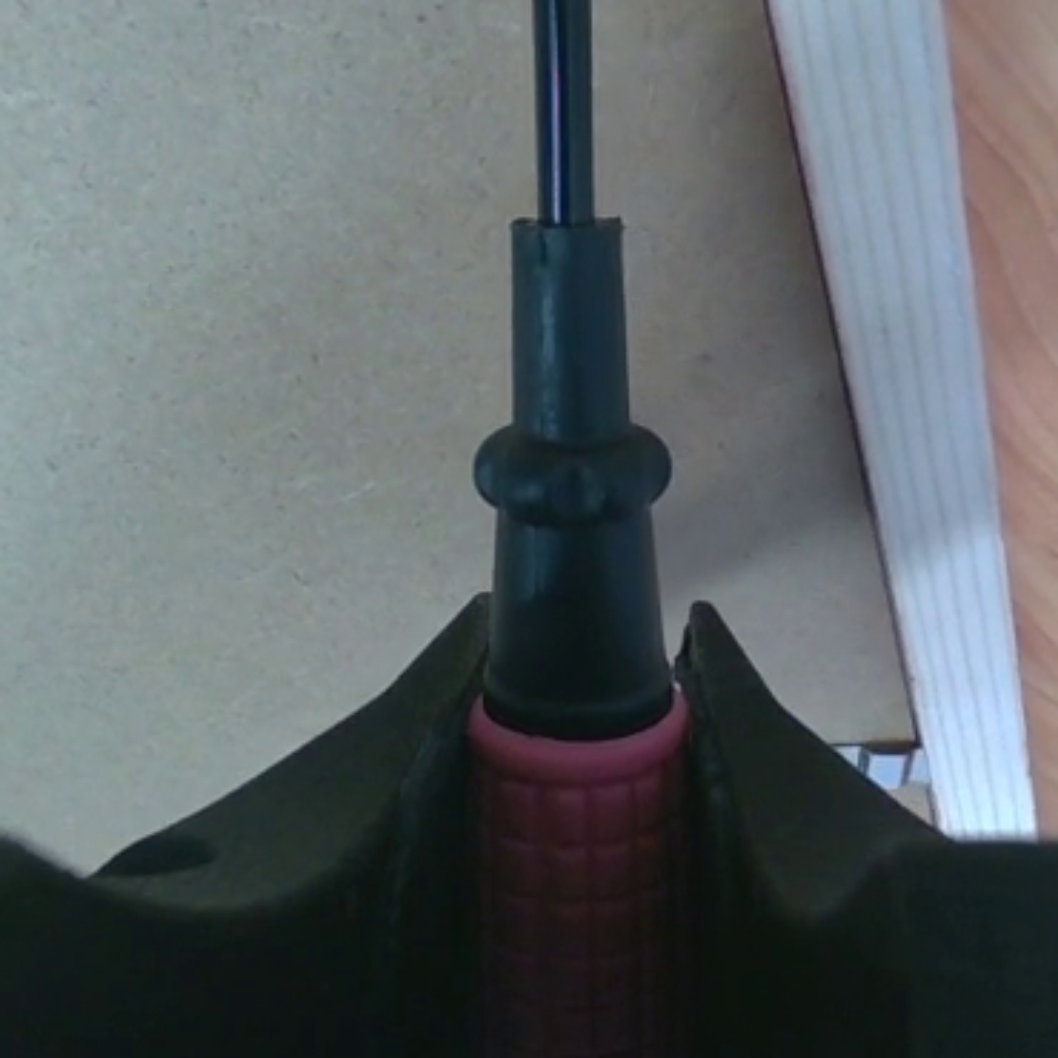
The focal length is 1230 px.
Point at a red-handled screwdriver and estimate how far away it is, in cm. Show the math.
Location: (579, 716)
Edges: (476, 467), (668, 465)
Apparent size = √((668 − 476)² + (467 − 465)²) = 192 px
Real size ≈ 1.6 cm
Depth = focal length × real size / apparent size = 1230 × 1.6 / 192 = 10.2 cm
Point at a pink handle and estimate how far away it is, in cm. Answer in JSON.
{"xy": [579, 802], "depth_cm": 9.9}
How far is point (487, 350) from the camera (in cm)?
13.9
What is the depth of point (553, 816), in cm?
9.9
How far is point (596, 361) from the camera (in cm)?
9.6
